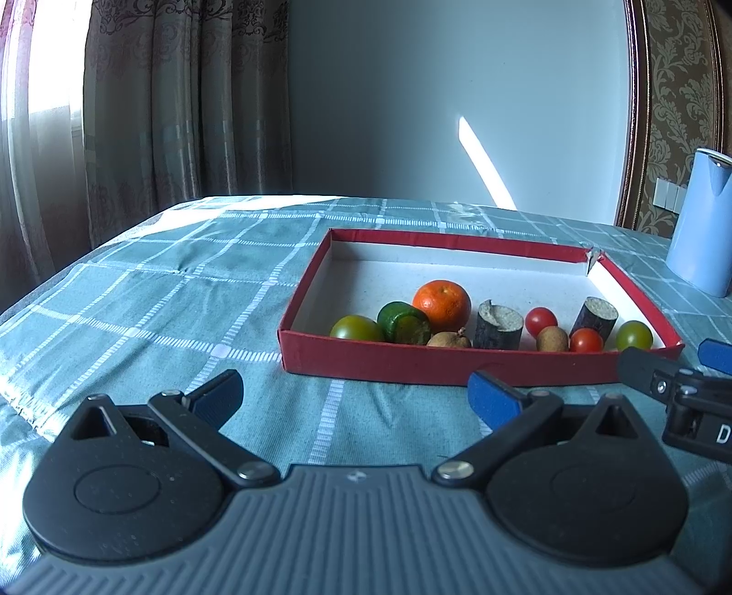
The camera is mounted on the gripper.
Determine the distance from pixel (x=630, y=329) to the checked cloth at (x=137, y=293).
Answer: ~45.4 centimetres
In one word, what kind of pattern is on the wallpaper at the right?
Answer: Floral
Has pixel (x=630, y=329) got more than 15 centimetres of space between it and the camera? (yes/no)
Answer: yes
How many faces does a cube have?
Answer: A cube has six faces.
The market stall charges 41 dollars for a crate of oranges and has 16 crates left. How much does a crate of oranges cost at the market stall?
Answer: 41 dollars
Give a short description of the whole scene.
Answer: A shallow box with a red rim and white inside sits on a cloth-covered table, holding fruit and other small items. Black gripper fingers reach in from the bottom of the view, and part of another gripper shows on the right. Behind the table are curtains, a plain pale panel lit by a streak of sunlight, and some patterned wallpaper.
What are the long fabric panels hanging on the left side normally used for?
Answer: Covering a window and blocking light
